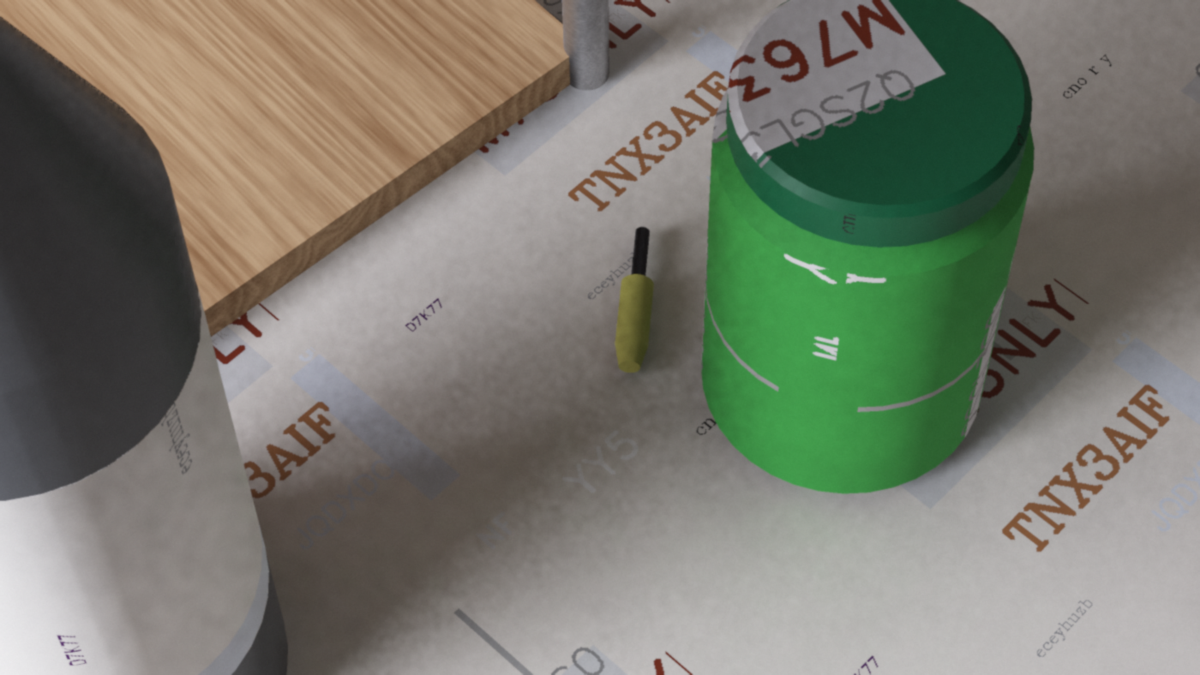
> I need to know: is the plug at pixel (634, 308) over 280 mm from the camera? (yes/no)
Yes
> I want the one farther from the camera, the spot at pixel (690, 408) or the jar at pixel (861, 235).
The spot at pixel (690, 408)
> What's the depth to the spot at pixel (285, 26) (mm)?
707 mm
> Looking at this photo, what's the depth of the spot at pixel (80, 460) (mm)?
462 mm
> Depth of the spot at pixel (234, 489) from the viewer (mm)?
529 mm
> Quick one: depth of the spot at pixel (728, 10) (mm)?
725 mm
